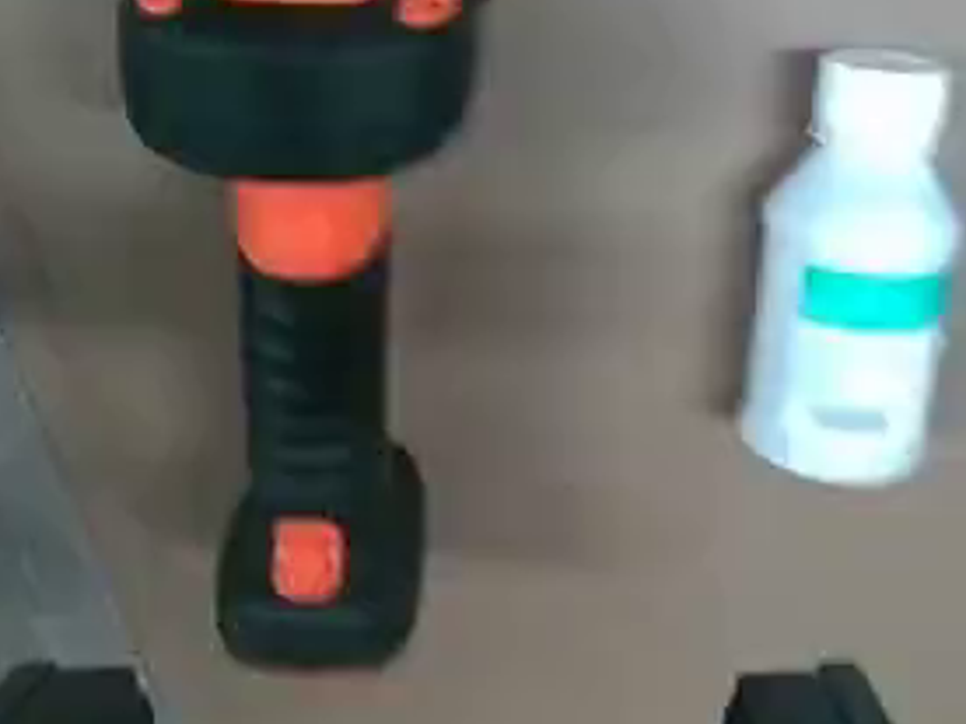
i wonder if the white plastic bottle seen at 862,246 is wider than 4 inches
No.
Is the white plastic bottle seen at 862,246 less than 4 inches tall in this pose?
Yes.
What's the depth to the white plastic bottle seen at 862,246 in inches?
Roughly 12.2 inches.
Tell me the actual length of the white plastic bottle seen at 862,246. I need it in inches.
Around 4.1 inches long.
